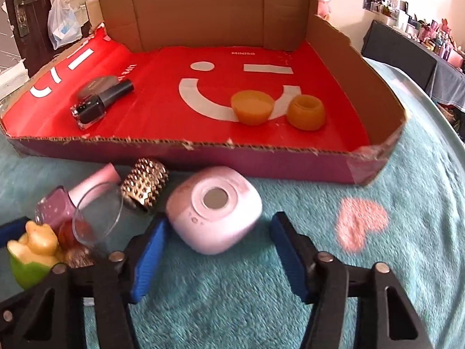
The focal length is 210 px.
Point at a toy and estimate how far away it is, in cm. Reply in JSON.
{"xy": [323, 9], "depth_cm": 87.7}
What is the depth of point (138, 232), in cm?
12.0
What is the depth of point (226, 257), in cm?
11.0
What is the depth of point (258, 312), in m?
0.09
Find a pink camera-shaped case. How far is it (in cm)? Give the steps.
Pixel: (215, 208)
Endpoints: (180, 236), (248, 181)
Size in pixels = sqrt((248 - 180)**2 + (236 - 181)**2) = 87 px
Real size ~ 4.8 cm
Distance from the camera = focal length * real size / size in pixels = 210 * 4.8 / 87 = 11.6 cm
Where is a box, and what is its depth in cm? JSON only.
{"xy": [194, 38], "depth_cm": 29.8}
